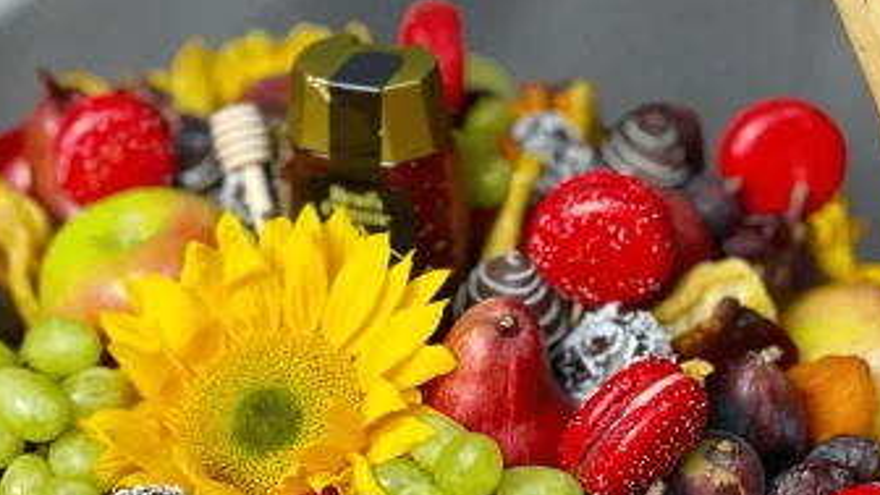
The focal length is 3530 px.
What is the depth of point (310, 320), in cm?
103.4
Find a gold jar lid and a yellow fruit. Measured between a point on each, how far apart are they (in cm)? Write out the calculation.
Gold jar lid: at (367, 103), depth ≈ 104.7 cm
Yellow fruit: at (860, 339), depth ≈ 109.4 cm
Offset across the image ≈ 16.8 cm
Depth offset = 109.4 − 104.7 = 4.7 cm
Straight-line distance = √(offset across the image² + depth offset²) = √(16.8² + 4.7²) = 17.4 cm
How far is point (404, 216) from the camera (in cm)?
106.8
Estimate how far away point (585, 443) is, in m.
1.005
